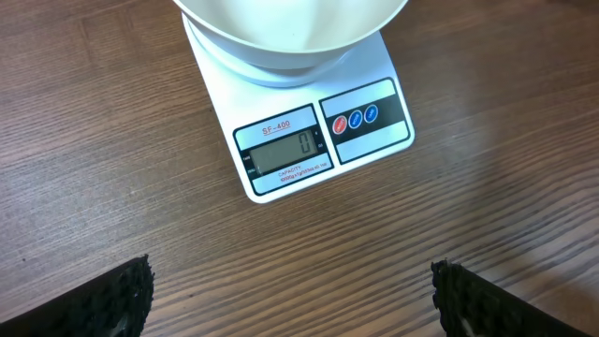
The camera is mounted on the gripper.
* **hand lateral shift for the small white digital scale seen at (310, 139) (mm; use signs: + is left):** -8
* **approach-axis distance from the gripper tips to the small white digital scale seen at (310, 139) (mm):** 159
